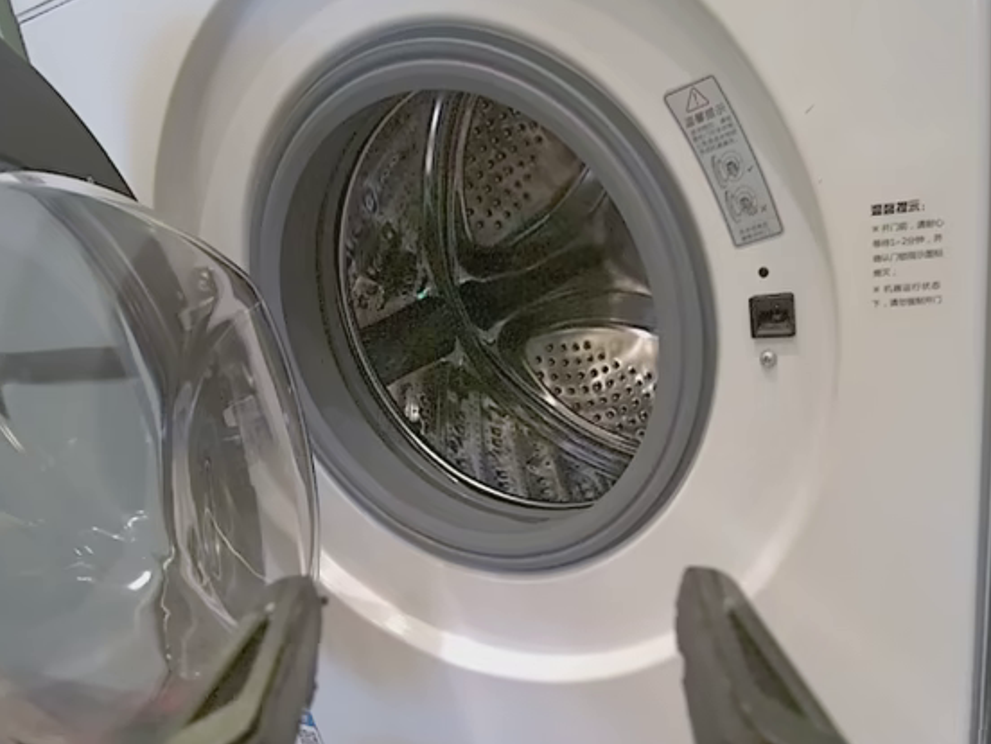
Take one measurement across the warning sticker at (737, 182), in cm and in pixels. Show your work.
True size: about 8.3 cm
Edge pixels: (689, 86), (766, 240)
Size in the image = sqrt((766 - 689)^2 + (240 - 86)^2) = 172 px
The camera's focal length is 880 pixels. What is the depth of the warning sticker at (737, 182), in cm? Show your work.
Depth = focal length * true size / size in the image = 880 * 8.3 / 172 = 42.5 cm
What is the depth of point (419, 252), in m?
0.85
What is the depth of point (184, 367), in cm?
45.6
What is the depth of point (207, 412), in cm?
46.8
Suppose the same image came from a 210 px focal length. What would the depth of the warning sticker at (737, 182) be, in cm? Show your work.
Depth = focal length * true size / size in the image = 210 * 8.3 / 172 = 10.1 cm
